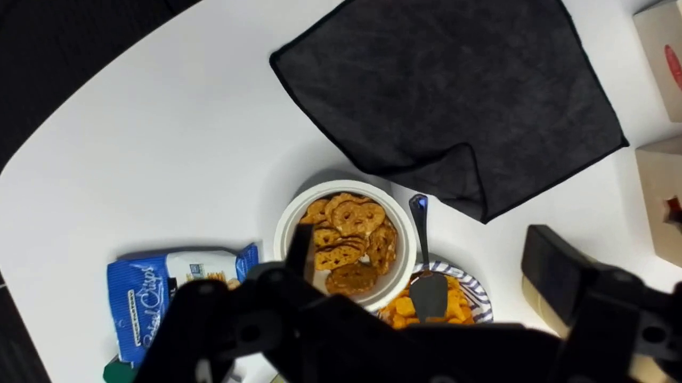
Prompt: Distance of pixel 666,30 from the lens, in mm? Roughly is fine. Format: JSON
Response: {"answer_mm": 389}

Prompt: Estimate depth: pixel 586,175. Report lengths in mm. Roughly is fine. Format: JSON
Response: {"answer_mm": 461}

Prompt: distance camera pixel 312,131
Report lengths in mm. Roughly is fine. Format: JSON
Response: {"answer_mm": 455}

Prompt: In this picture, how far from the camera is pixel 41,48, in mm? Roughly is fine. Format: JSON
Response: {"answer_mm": 1225}

